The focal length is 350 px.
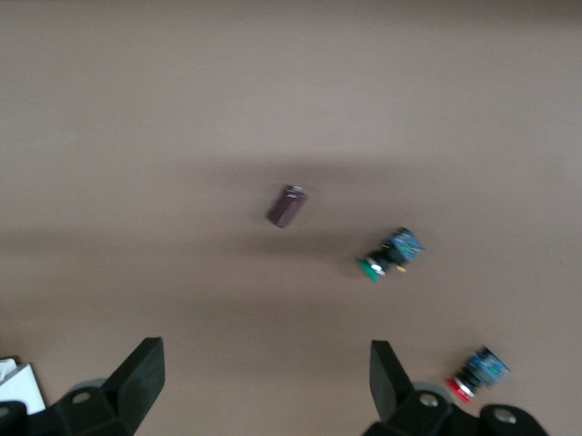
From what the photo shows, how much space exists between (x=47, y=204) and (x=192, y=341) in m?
0.280

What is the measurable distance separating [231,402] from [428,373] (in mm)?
301

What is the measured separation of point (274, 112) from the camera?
446 mm

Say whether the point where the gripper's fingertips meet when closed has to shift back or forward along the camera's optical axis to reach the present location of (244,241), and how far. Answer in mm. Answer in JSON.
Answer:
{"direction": "forward", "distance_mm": 319}

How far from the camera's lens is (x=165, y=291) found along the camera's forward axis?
0.504 m

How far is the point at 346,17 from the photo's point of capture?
0.420 m

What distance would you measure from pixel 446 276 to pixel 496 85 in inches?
9.94

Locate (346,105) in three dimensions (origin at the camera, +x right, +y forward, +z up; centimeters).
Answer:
(6.6, 44.1, 14.3)

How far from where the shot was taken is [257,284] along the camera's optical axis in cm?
49.6

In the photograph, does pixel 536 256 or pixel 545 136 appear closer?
pixel 545 136

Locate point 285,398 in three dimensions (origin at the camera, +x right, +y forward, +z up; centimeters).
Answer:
(-1.1, 53.4, -27.3)

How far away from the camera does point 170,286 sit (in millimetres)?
502

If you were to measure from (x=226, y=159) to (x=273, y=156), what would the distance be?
6.1 cm

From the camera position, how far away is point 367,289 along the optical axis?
49.1 centimetres

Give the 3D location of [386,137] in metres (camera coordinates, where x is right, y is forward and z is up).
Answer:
(0.119, 0.447, 0.104)

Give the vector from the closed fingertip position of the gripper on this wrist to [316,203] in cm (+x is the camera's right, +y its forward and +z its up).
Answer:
(4.1, 30.4, 8.0)

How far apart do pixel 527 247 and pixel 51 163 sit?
2.142 ft

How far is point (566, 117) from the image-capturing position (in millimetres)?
433

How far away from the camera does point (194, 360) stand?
526mm

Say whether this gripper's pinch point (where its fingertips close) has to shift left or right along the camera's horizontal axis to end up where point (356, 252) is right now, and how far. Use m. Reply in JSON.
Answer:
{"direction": "right", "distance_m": 0.096}

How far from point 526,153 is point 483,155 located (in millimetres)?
55

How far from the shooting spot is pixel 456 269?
1.575ft

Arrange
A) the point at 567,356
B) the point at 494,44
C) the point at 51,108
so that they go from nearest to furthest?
the point at 494,44, the point at 51,108, the point at 567,356

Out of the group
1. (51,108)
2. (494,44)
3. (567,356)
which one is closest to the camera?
(494,44)

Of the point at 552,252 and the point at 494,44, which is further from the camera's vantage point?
the point at 552,252

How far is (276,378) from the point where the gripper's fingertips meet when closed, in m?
0.405

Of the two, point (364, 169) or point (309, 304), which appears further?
point (309, 304)
